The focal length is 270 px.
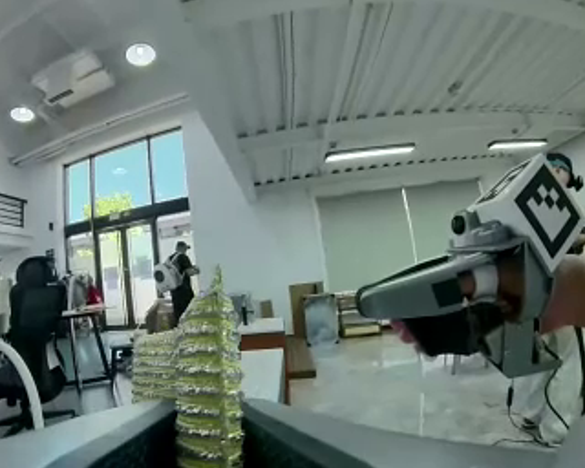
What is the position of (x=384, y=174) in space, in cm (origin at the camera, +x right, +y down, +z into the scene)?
(166.9, -106.0, 512.0)

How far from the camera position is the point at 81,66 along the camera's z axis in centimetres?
336.1

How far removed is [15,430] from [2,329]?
1836mm

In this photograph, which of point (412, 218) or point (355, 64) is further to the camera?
point (412, 218)

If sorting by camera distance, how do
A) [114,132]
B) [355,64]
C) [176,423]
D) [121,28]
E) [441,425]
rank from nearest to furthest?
[176,423] → [441,425] → [355,64] → [121,28] → [114,132]

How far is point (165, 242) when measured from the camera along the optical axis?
484.7 cm

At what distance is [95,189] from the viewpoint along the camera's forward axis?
4801 mm

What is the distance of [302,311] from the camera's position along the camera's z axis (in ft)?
14.765

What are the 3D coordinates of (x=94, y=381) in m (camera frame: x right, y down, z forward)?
(-1.790, 1.401, 1.908)

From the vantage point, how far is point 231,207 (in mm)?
4817

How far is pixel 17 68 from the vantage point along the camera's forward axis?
291.0 cm

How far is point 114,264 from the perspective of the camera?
466.7 cm

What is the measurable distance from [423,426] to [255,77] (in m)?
2.952

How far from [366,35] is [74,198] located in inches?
233.97

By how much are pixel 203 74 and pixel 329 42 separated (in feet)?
3.268

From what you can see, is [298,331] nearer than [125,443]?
No

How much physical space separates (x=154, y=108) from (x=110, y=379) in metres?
4.598

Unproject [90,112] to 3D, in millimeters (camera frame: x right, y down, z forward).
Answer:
(-3737, -2550, 4252)

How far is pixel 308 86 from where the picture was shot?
2533 millimetres

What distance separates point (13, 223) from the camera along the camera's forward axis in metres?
4.020

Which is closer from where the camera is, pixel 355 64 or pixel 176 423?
pixel 176 423

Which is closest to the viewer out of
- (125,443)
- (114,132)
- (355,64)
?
(125,443)

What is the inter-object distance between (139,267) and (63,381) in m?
3.978
